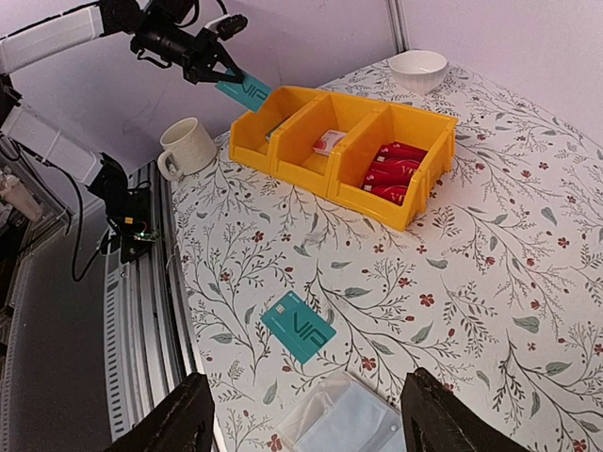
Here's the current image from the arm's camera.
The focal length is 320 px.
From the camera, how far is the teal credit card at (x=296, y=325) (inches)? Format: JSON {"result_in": 14.4}
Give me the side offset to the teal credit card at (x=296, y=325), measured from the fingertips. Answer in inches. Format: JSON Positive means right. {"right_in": -0.3}
